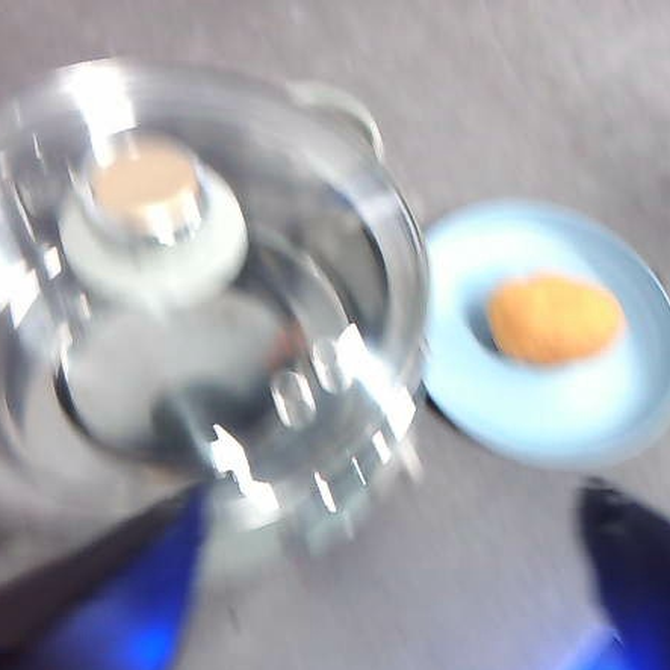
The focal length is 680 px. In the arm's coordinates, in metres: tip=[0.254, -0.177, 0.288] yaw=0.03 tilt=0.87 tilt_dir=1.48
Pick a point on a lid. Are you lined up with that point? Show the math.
Lid: at (158, 303)
Going straight down, the gripper lands at: (324, 660)
Offset right in the picture ~ -0.081 m
Offset up in the picture ~ 0.117 m
Picture right, in the arm's axes = (cos(yaw), sin(yaw)) = (cos(0.03), sin(0.03)) = (1.000, 0.030)
Picture up, in the arm's axes = (-sin(yaw), cos(yaw)) = (-0.030, 1.000)
Move = offset right * picture right + offset up * picture up = -0.081 * (1.000, 0.030) + 0.117 * (-0.030, 1.000) = (-0.085, 0.115) m
New position = tip + move = (0.254, -0.177) + (-0.085, 0.115) = (0.169, -0.062) m
Distance to move = sqrt((-0.085)**2 + 0.115**2) = 0.143 m
Lined up (within 0.02 m)? 0.143 >= 0.02, so no
